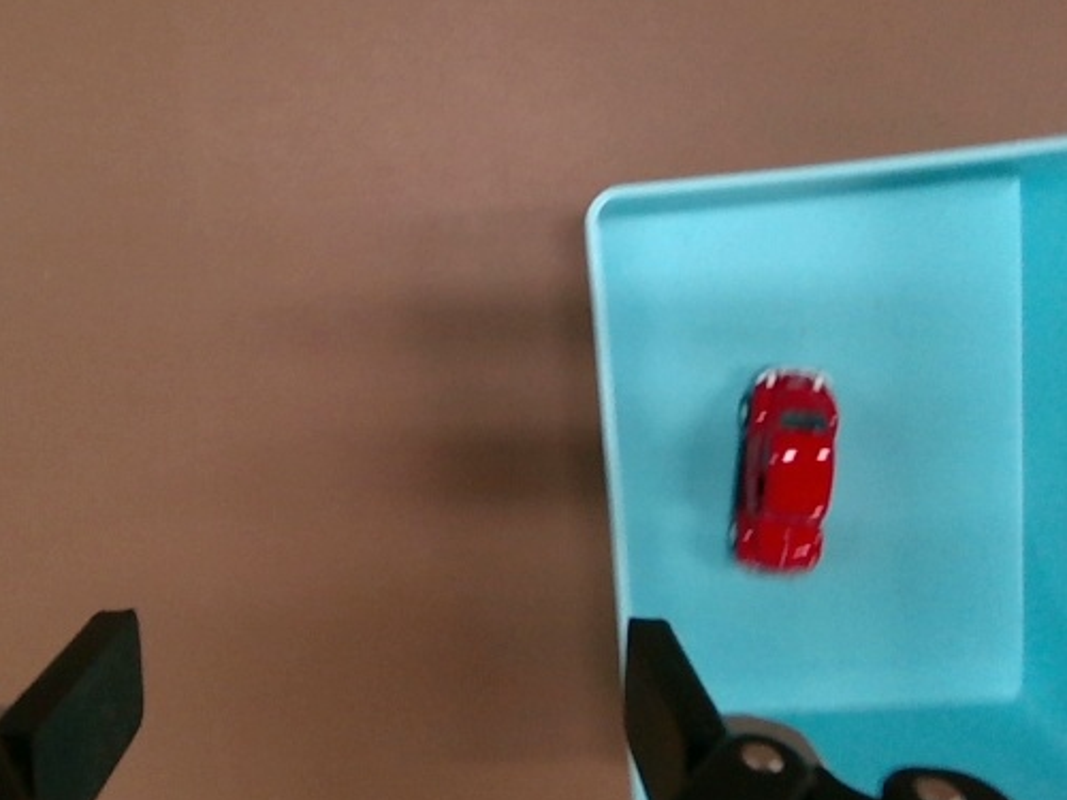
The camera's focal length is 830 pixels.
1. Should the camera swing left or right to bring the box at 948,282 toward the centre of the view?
right
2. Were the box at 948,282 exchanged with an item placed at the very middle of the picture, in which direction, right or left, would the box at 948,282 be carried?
left
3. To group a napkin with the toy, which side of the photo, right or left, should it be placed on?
right
